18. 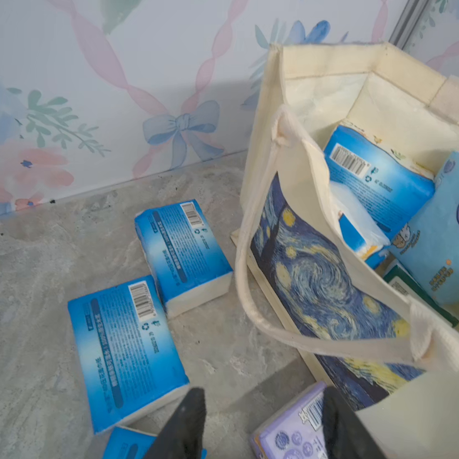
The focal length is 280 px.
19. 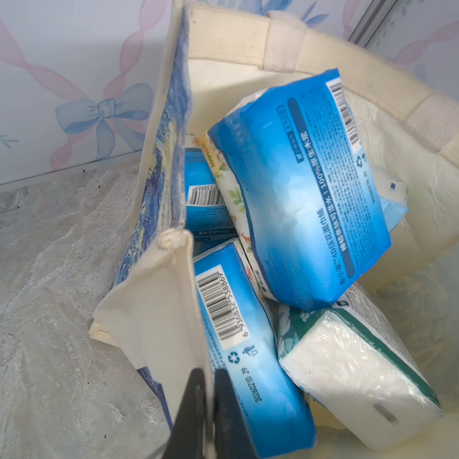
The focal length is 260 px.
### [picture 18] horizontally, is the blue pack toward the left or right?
left

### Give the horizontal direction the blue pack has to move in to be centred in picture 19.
left

